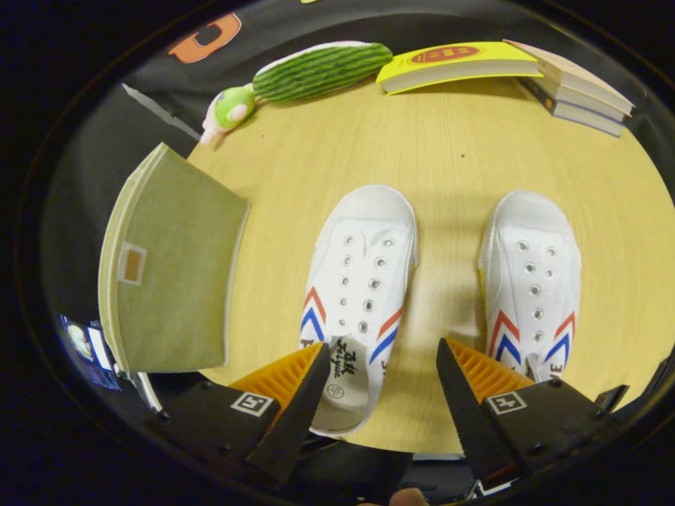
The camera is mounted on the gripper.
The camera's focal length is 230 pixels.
How far is it from the spot at (285, 320) over to the spot at (291, 362), in cm? Leave out the unit. 11.8
Hey, which is nearer the camera, the spot at (291, 362) or the spot at (317, 159)? spot at (291, 362)
the spot at (231, 251) further from lens than the spot at (285, 320)
Answer yes or no. yes
If I'm looking through this camera, how far away is the spot at (456, 372), in cm? Leave out the unit. 9.2
Next, the distance between the spot at (399, 265) and the spot at (456, 372). Measure in cm. Leave out the unit. 9.4
the depth at the spot at (399, 265), in cm? Leave out the unit. 15.9
How far does the camera sit from the spot at (379, 120), in cm? Leave out the unit. 27.4
Tell me how far it is between the spot at (231, 251) and the spot at (379, 120). Measure in cm. Leave out the unit. 29.7
